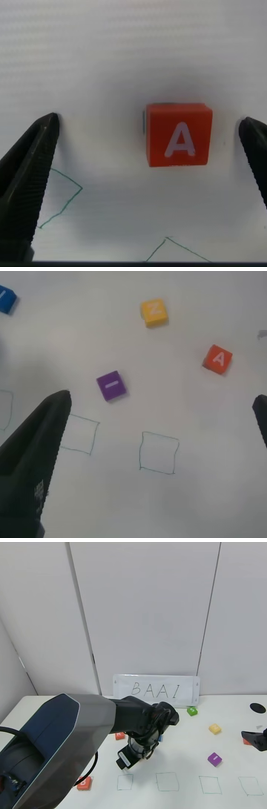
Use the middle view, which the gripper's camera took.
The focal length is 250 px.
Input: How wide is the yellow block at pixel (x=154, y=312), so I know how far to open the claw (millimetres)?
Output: 36 mm
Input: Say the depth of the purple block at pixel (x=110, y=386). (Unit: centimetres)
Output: 32.0 cm
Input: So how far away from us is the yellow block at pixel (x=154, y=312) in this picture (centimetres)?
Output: 33.7 cm
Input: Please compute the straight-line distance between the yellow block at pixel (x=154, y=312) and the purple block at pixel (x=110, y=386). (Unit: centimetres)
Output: 11.9 cm
